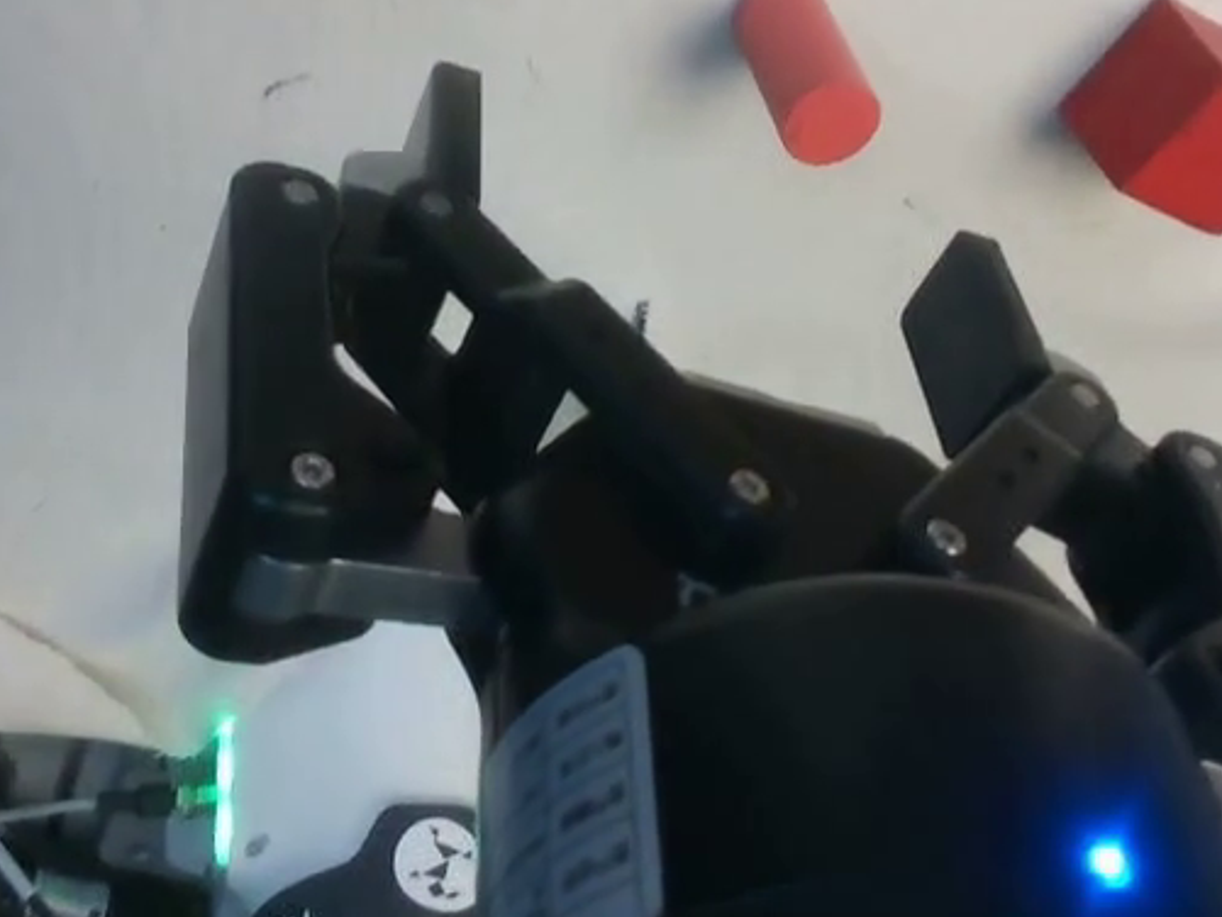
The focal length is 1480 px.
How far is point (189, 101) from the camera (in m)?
0.463
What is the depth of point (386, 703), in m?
0.574
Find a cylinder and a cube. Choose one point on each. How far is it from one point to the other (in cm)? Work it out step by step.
Cylinder: at (806, 69), depth ≈ 42.4 cm
Cube: at (1181, 108), depth ≈ 46.4 cm
Offset in the image plane ≈ 12.3 cm
Depth offset = 46.4 − 42.4 = 4.0 cm
Distance = √(offset in the image plane² + depth offset²) = √(12.3² + 4.0²) = 12.9 cm
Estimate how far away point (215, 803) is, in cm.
61.2
